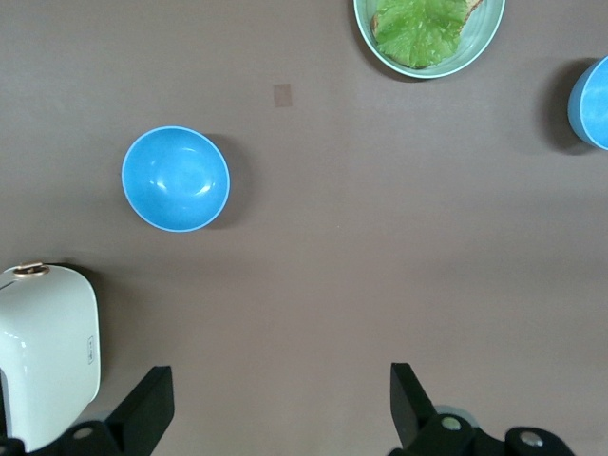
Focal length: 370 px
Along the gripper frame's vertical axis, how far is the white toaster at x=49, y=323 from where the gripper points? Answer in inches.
down: 2.9

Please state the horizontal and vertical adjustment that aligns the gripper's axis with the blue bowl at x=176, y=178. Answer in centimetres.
left: 17.4; up: 10.7

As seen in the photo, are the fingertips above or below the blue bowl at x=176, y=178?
below

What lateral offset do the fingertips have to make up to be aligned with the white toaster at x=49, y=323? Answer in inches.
left: 11.9

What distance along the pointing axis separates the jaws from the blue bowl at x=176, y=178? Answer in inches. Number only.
14.3

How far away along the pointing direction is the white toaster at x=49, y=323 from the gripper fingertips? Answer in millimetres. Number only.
272

